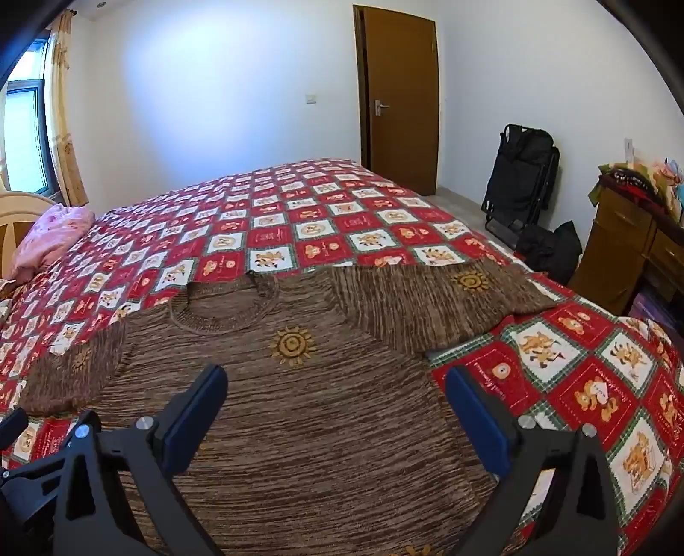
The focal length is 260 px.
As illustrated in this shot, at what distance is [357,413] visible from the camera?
9.32 inches

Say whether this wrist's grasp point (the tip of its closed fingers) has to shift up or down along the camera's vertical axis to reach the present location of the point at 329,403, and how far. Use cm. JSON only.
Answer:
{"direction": "down", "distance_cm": 7.6}

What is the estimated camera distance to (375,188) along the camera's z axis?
0.782m

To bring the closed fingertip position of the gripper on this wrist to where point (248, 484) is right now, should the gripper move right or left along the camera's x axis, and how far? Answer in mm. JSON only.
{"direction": "left", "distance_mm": 78}

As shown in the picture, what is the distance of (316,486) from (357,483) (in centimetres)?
3.5

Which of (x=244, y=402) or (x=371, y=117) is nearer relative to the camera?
(x=244, y=402)

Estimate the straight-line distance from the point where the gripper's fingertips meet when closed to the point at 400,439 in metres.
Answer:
0.137

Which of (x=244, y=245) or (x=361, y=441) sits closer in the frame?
(x=361, y=441)

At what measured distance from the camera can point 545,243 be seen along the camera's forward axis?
111.6 centimetres

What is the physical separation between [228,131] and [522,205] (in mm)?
2273

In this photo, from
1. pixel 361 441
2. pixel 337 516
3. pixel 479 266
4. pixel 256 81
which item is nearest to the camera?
pixel 337 516

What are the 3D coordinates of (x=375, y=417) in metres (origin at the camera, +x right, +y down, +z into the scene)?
(0.040, 0.119, 0.230)

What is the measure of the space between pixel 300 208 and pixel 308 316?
42.8 centimetres

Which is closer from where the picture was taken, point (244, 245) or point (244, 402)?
point (244, 402)

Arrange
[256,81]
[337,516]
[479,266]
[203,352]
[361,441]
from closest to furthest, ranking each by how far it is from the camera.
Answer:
[337,516], [361,441], [203,352], [479,266], [256,81]

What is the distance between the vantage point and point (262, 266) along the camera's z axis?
18.40 inches

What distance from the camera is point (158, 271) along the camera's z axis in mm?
483

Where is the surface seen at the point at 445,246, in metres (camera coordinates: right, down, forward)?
(0.223, -0.093, 0.487)

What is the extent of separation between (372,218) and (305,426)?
49.9 centimetres

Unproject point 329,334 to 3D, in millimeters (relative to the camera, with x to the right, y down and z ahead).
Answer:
(-5, 52, 326)

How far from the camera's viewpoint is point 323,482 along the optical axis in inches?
7.25

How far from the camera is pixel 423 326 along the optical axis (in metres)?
0.317

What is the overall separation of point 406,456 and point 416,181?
8.923 feet

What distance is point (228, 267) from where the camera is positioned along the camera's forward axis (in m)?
0.468

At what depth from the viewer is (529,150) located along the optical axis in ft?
4.110

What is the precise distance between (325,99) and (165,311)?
2.192 metres

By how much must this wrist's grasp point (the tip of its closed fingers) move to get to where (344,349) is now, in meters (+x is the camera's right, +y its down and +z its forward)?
(0.011, 0.030, 0.176)
